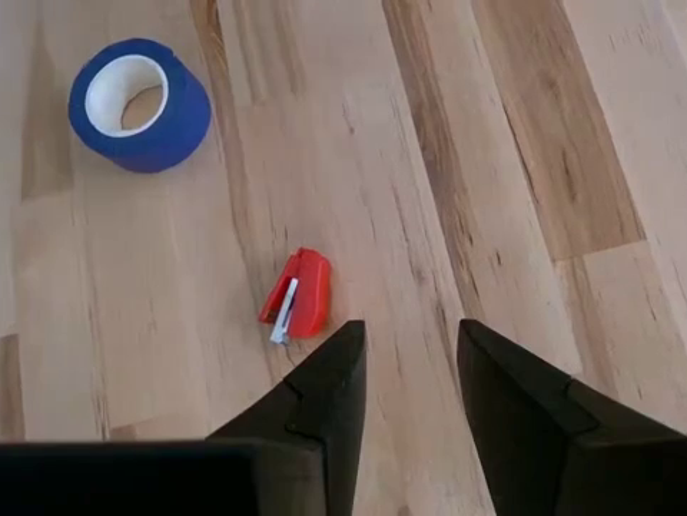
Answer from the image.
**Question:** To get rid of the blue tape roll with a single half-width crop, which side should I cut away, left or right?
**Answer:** Left.

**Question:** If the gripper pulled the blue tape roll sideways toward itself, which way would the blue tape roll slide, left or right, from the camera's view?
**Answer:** Right.

